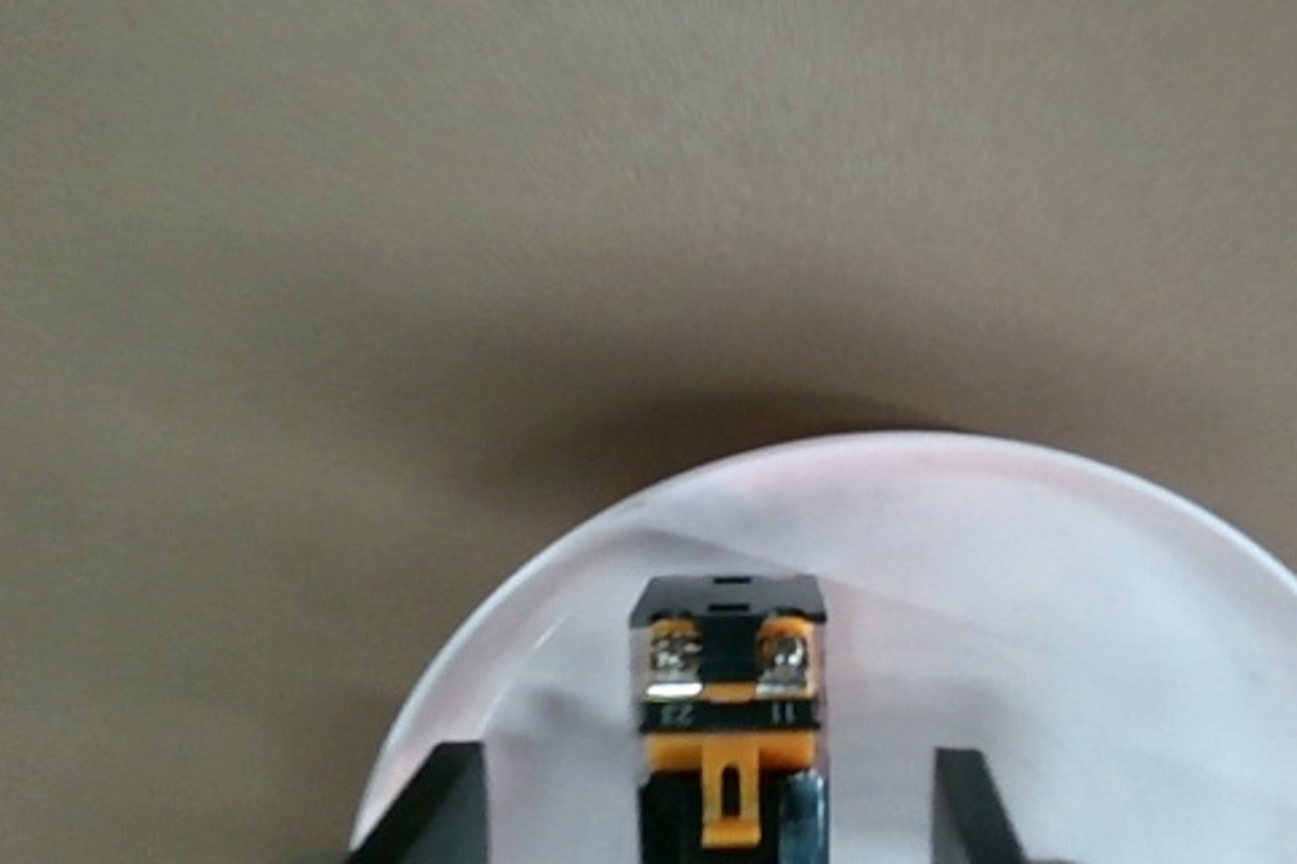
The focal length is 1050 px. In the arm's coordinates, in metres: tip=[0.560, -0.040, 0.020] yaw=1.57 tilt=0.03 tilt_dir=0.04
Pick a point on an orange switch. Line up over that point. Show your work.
Orange switch: pixel (727, 803)
Spot straight below the gripper: (715, 795)
Error right in the image ≈ 0.003 m
Error up in the image ≈ 0.004 m
Image right, in the arm's axes = (cos(yaw), sin(yaw)) = (cos(1.57), sin(1.57)) = (0.001, 1.000)
Image up, in the arm's axes = (-sin(yaw), cos(yaw)) = (-1.000, 0.001)
Move = error right × image right + error up × image up = 0.003 × (0.001, 1.000) + 0.004 × (-1.000, 0.001) = (-0.004, 0.003) m
New position = tip + move = (0.560, -0.040) + (-0.004, 0.003) = (0.556, -0.037) m
Distance to move = √((-0.004)² + 0.003²) = 0.005 m
Lined up before the move (within 0.02 m)? 0.005 < 0.02, so yes
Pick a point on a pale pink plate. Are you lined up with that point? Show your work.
Pale pink plate: pixel (1155, 679)
Spot straight below the gripper: (715, 795)
Error right in the image ≈ 0.077 m
Error up in the image ≈ 0.010 m
Image right, in the arm's axes = (cos(yaw), sin(yaw)) = (cos(1.57), sin(1.57)) = (0.001, 1.000)
Image up, in the arm's axes = (-sin(yaw), cos(yaw)) = (-1.000, 0.001)
Move = error right × image right + error up × image up = 0.077 × (0.001, 1.000) + 0.010 × (-1.000, 0.001) = (-0.010, 0.077) m
New position = tip + move = (0.560, -0.040) + (-0.010, 0.077) = (0.550, 0.037) m
Distance to move = √((-0.010)² + 0.077²) = 0.078 m
Lined up (within 0.02 m)? 0.078 ≥ 0.02, so no
